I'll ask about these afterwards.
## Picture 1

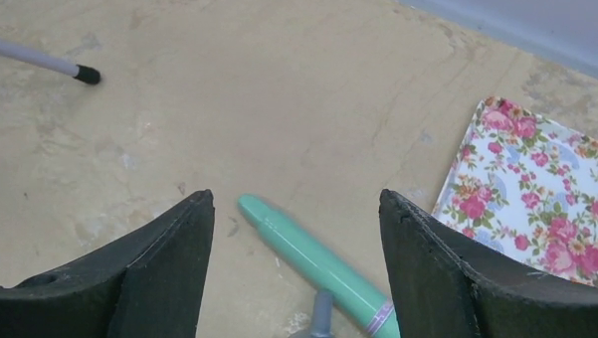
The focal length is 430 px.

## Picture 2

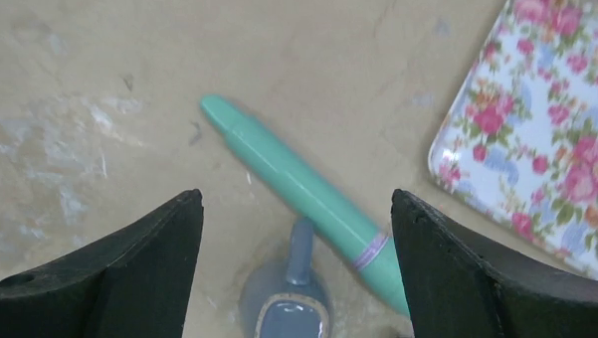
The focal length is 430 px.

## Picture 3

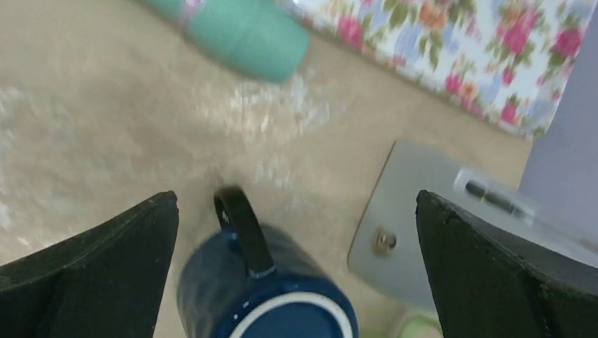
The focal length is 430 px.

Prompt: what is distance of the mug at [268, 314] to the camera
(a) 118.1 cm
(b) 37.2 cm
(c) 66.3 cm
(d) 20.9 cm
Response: (d)

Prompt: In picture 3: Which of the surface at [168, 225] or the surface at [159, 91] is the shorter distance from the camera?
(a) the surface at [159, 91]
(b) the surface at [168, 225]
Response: (b)

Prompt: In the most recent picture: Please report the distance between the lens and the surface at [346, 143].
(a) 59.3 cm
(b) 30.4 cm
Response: (b)

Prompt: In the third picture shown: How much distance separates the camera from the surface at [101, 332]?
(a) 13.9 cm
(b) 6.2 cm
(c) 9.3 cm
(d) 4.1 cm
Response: (c)

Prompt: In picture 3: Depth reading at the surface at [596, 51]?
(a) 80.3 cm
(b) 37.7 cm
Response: (b)

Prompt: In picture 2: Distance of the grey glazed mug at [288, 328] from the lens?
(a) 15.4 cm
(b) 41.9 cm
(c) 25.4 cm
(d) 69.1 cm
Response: (c)

